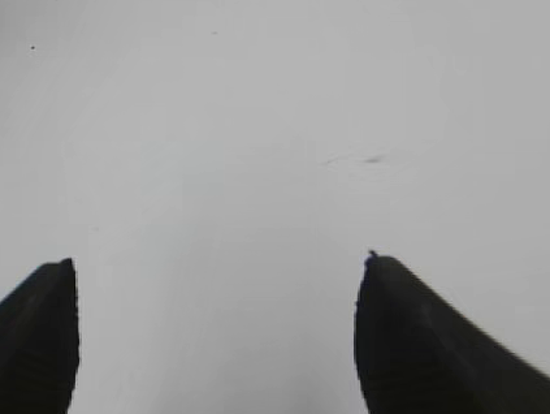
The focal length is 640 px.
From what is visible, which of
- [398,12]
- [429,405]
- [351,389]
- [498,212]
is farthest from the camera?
[398,12]

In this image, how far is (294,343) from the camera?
0.355 meters

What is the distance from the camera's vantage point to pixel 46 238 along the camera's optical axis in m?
0.367

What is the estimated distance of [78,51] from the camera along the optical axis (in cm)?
43.9

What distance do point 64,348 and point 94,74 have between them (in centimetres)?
35.3

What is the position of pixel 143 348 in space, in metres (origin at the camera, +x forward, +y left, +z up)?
(0.343, 0.071, -0.076)

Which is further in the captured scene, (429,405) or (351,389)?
(351,389)

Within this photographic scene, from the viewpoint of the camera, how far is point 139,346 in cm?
34.3

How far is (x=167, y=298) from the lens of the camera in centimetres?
35.8

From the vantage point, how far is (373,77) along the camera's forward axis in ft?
1.505

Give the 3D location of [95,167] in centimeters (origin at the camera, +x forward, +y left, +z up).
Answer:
(39.4, 11.3, 2.5)

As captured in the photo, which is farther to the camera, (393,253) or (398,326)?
(393,253)

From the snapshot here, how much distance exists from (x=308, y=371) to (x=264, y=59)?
22.3cm

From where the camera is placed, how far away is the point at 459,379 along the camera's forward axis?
0.269ft

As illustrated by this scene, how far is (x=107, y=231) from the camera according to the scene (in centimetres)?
37.4

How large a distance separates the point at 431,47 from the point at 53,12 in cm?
27.9

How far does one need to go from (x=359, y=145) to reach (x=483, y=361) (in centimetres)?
34.8

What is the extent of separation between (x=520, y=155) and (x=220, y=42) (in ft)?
0.723

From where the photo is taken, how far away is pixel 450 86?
46.3cm

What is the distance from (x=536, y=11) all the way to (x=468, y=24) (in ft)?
0.194

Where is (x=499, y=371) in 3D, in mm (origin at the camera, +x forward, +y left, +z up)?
(84, -28, -21)

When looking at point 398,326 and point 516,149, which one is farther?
point 516,149

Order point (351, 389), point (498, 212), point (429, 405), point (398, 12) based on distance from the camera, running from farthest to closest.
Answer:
point (398, 12) > point (498, 212) > point (351, 389) > point (429, 405)
